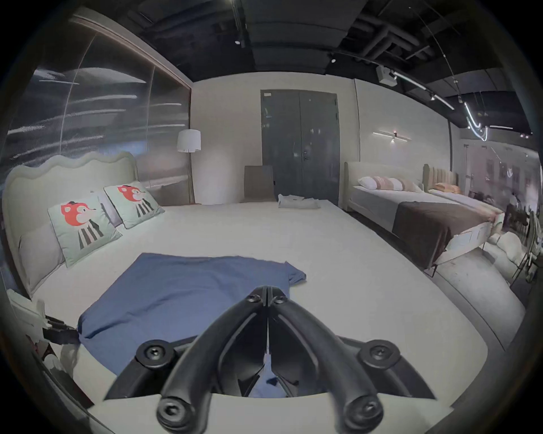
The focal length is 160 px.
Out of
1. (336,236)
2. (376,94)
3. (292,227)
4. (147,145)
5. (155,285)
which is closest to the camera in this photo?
(155,285)

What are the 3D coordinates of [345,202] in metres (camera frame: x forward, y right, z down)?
(2.859, 1.418, -0.302)

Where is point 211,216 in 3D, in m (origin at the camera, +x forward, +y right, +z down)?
(1.025, -0.398, -0.013)

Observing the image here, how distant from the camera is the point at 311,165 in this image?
2.785 m

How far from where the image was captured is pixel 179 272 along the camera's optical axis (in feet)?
1.424

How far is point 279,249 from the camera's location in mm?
589

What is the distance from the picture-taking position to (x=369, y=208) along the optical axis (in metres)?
2.054

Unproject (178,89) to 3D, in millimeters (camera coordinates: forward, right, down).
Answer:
(1913, -1626, -2255)

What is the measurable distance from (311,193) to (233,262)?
269.1cm

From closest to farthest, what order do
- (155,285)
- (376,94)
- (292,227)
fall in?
(155,285) < (292,227) < (376,94)

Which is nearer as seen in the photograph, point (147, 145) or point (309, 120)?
point (147, 145)

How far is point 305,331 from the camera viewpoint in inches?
2.46

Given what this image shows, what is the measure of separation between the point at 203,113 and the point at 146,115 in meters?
1.313

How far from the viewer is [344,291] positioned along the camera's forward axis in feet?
1.172

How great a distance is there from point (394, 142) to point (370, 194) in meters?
1.812

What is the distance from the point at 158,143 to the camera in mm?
1741

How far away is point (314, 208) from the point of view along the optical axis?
1.115 m

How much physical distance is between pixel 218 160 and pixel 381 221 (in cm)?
276.4

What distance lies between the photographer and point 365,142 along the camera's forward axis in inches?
101.63

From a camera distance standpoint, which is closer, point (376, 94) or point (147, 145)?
point (147, 145)

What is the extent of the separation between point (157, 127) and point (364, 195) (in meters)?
3.213

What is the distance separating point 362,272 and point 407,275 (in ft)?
0.527

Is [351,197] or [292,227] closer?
[292,227]
